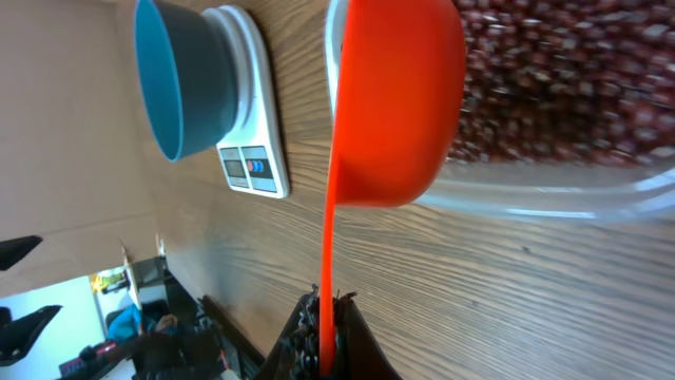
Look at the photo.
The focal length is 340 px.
Let me check the distance from the point at (35, 114) to the point at (490, 347). (in cm)
roughly 115.0 centimetres
In this picture, how far from the camera is the point at (206, 311) in cm?
It's about 74.6 centimetres away.
Tell me how far into the scene the point at (76, 55) sits, measured from the camera. (in cm)
The depth is 93.1 centimetres.
Depth to the point at (195, 201), please. (in cm)
70.8 centimetres, roughly.
I need to know which of the point at (35, 114) and the point at (142, 156) is farther from the camera.
My answer is the point at (142, 156).
Distance of the point at (43, 152) from camera < 40 centimetres? Yes or no?
No
